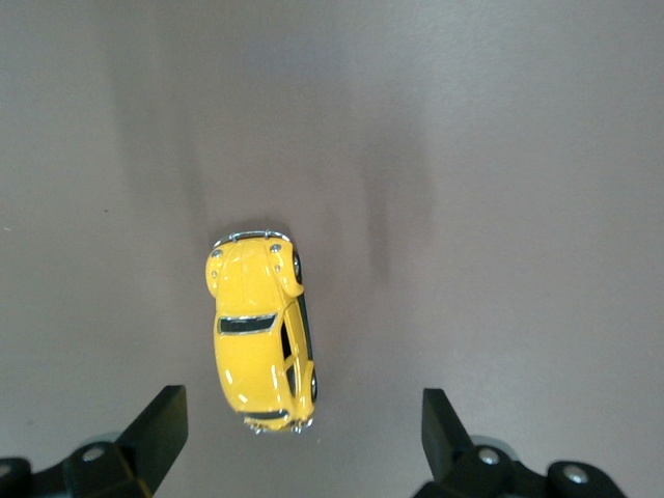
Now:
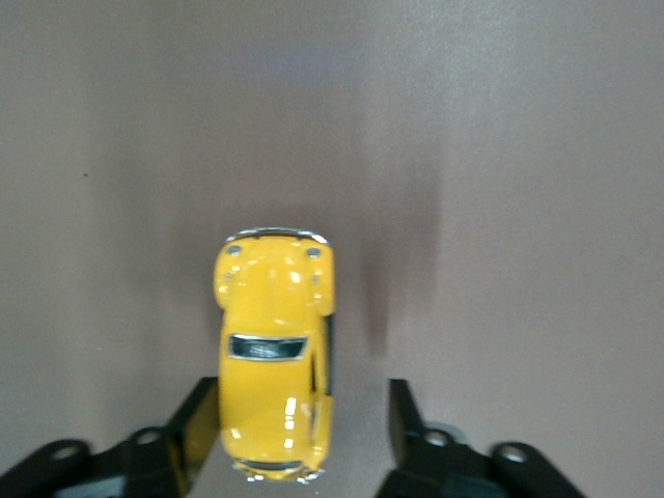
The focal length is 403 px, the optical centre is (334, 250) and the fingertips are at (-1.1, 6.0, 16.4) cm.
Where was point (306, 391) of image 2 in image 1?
[280, 355]
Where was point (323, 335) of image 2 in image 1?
[293, 310]
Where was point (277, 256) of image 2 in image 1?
[248, 254]
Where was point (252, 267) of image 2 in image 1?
[230, 264]
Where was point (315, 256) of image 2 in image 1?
[277, 250]
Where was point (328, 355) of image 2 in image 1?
[303, 328]
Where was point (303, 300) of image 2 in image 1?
[270, 286]
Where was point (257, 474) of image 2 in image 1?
[262, 426]
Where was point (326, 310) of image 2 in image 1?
[291, 291]
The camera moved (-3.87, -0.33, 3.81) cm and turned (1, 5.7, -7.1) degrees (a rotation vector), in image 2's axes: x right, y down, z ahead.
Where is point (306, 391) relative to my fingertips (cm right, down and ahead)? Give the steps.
Match in image 1: (280, 355)
Lens distortion: small
Corrected for the turn = (280, 355) rotated by (-1, -5.7, 7.1) degrees = (225, 355)
Shift in x = 225 - 306 = -81 px
Pixels from centre = 225 - 334 = -109 px
Depth = (focal length * move right - pixels from centre * move ahead) / shift = (403 * (-3.87) - (-109) * 3.81) / (-81) = (-1559.61 - (-415.29)) / (-81) = -1144.32 / (-81) = 14.1 cm
Right of the camera = (x - centre x) * depth / focal length = (306 - 334) * 14.1 / 403 = -1.0 cm
Down from the camera = (y - centre y) * depth / focal length = (391 - 250) * 14.1 / 403 = 4.9 cm
From the fingertips = (right, down, depth) - fingertips = (-1.0, 4.9, 14.1) - (-1.1, 6.0, 16.4) = (0.1, -1.1, -2.3) cm
Between the fingers? maybe
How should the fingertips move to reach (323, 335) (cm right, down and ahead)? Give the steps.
Match in image 1: (293, 310)
Lens distortion: small
Corrected for the turn = (293, 310) rotated by (-1, -5.7, 7.1) degrees = (244, 310)
Shift in x = 244 - 323 = -79 px
Pixels from centre = 244 - 334 = -90 px
Depth = (focal length * move right - pixels from centre * move ahead) / shift = (403 * (-3.87) - (-90) * 3.81) / (-79) = (-1559.61 - (-342.9)) / (-79) = -1216.71 / (-79) = 15.4 cm
Right of the camera = (x - centre x) * depth / focal length = (323 - 334) * 15.4 / 403 = -0.4 cm
Down from the camera = (y - centre y) * depth / focal length = (335 - 250) * 15.4 / 403 = 3.2 cm
From the fingertips = (right, down, depth) - fingertips = (-0.4, 3.2, 15.4) - (-1.1, 6.0, 16.4) = (0.7, -2.8, -1.0) cm
Between the fingers? no
